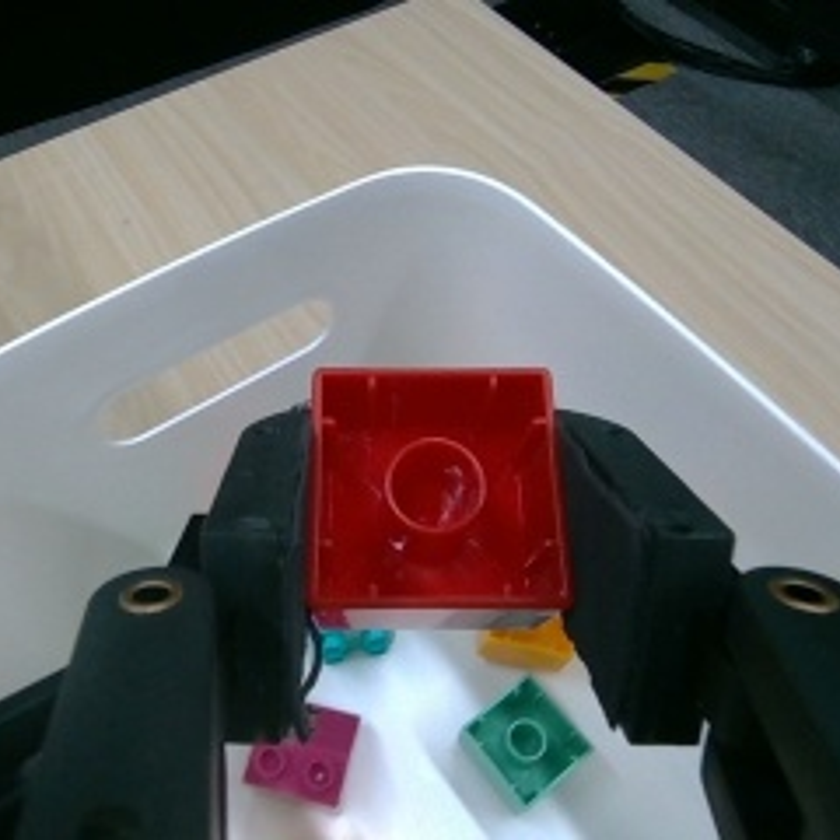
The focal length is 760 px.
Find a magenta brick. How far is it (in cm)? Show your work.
Position in the image: (302, 771)
Edge pixels: (291, 795), (317, 704)
Size in the image = √((317 − 291)² + (795 − 704)²) = 95 px
Actual size ≈ 3.0 cm
Depth = focal length × actual size ÷ size in the image = 760 × 3.0 ÷ 95 = 24.0 cm
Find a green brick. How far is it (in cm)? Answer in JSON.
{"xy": [523, 740], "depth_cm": 25.5}
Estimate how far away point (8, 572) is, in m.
0.21
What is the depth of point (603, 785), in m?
0.26
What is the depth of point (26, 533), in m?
0.22
